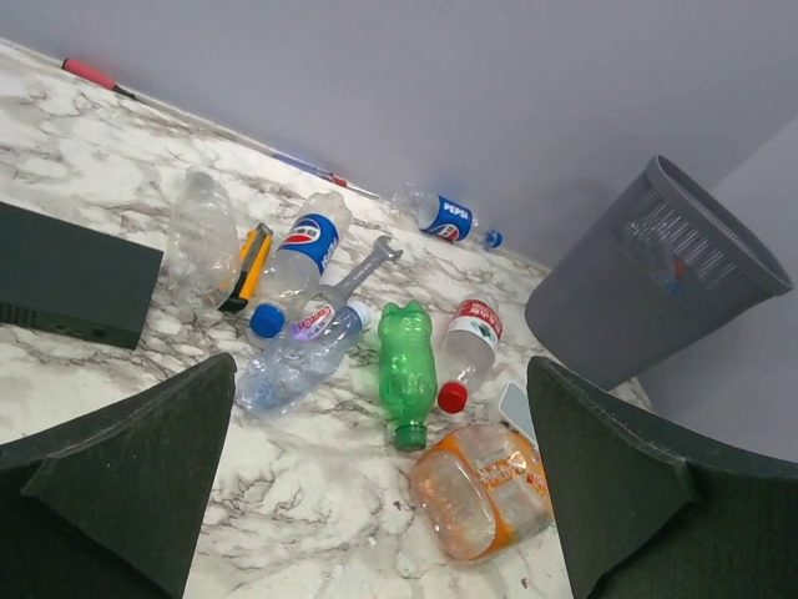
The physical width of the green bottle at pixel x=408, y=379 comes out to 0.059 m.
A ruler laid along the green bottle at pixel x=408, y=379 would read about 0.158 m.
